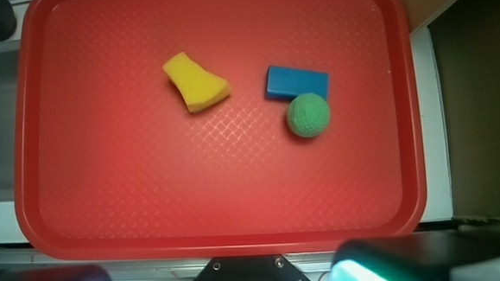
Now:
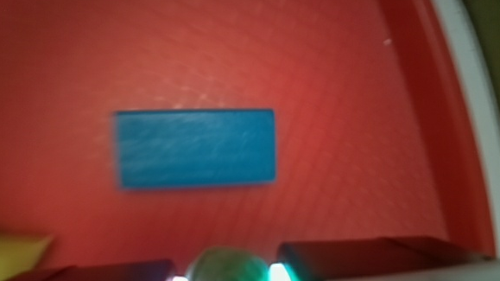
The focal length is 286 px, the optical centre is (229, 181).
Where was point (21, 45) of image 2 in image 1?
[242, 30]
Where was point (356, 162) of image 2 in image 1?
[362, 119]
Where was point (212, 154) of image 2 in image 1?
[303, 89]
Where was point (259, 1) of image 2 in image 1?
[337, 43]
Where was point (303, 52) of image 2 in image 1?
[349, 67]
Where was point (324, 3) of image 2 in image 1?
[364, 51]
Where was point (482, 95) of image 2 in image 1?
[438, 114]
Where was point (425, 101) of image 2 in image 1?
[400, 102]
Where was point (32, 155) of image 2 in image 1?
[231, 70]
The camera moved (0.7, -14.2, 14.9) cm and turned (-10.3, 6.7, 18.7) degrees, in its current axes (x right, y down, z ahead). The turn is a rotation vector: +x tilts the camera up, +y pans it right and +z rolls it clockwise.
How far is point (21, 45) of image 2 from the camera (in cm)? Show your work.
In image 1: (242, 30)
Lens distortion: too large to triangulate
Estimated depth ≈ 10.8 cm
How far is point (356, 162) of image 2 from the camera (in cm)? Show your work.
In image 1: (362, 119)
Lens distortion: small
Without the rotation = (362, 119) rotated by (10.3, -6.7, -18.7) degrees = (296, 31)
Shift in y = 31 - 162 = -131 px
Pixels from centre = 31 - 181 = -150 px
Depth = (focal length × move down - pixels from centre × move ahead) / shift = (286 × (-14.2) - (-150) × 14.9) / (-131) = (-4061.2 - (-2235)) / (-131) = -1826.2 / (-131) = 13.9 cm
